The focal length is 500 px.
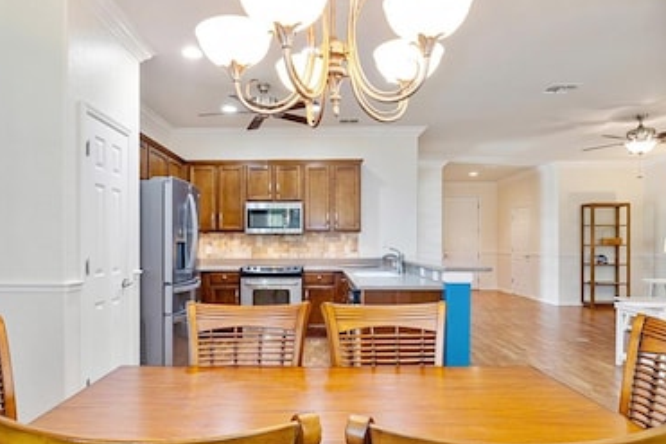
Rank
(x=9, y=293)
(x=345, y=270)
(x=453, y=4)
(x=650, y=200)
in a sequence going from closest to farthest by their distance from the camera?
(x=453, y=4)
(x=9, y=293)
(x=345, y=270)
(x=650, y=200)

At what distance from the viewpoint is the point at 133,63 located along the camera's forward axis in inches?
142

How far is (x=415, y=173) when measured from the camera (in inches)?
249

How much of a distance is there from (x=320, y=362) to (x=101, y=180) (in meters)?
2.64

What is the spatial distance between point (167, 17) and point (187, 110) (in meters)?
2.25

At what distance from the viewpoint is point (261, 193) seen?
6.10m

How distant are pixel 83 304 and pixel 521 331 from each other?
531cm

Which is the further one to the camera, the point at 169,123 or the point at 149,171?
the point at 169,123

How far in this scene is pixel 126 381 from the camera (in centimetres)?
144

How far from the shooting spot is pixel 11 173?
2.57 meters

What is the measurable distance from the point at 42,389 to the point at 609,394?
150 inches

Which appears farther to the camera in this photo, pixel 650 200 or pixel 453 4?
pixel 650 200

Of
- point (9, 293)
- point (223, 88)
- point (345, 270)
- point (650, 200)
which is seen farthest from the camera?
point (650, 200)

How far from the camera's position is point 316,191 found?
612 centimetres

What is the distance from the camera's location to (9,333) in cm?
254

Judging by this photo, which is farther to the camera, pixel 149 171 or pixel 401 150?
pixel 401 150

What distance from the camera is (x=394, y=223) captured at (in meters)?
6.26

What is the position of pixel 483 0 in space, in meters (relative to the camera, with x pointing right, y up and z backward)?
(0.88, 1.30, -3.06)

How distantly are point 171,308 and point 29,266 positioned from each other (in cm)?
155

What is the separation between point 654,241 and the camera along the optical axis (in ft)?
28.5

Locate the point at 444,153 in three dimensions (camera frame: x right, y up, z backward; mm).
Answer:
(1756, 1071, -8120)

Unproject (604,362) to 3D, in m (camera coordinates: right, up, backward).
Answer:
(2.57, -1.35, -4.81)

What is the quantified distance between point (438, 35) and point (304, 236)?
16.1 ft
